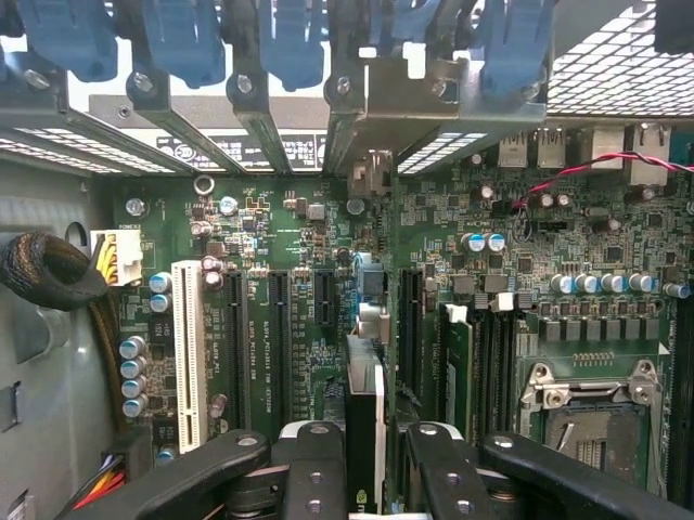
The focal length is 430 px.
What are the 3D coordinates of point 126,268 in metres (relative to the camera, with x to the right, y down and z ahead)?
(-0.093, 0.001, 0.179)

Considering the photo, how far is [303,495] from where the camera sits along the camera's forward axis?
7.8 centimetres

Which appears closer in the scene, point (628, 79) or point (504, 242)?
point (628, 79)

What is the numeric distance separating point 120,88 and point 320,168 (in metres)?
0.109

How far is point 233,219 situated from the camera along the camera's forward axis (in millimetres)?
198

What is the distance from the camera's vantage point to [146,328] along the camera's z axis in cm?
19.8

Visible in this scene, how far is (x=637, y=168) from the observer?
179mm

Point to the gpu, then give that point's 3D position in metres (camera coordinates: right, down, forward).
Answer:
[367,417], at (0.006, 0.046, 0.129)

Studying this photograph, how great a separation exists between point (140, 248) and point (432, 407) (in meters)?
0.158

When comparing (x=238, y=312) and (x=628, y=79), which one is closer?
(x=628, y=79)

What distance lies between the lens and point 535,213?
205 mm

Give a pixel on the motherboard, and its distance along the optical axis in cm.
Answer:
(294,271), 20.2 cm

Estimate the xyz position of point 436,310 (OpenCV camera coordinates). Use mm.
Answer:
(44, 22, 208)

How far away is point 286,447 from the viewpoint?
102mm

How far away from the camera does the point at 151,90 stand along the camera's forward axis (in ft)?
0.287

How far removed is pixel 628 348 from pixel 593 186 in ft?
0.279

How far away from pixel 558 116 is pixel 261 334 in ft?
0.521

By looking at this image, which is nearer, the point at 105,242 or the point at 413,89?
the point at 413,89

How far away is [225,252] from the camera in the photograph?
19.8 cm
